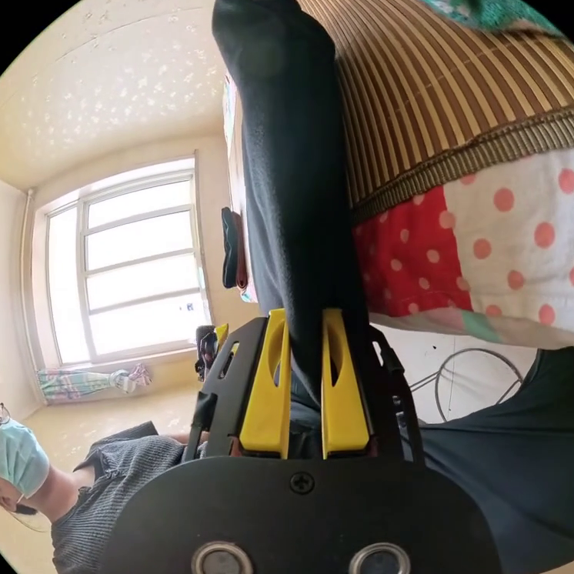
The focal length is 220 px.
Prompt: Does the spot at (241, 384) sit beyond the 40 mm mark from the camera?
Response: Yes.

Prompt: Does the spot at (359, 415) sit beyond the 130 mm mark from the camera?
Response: No.

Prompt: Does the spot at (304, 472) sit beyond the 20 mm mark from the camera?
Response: Yes.

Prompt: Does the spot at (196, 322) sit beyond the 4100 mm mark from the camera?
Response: No.

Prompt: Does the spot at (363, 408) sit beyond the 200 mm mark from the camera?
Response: No.

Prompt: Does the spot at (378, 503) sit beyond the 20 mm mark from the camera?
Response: Yes.

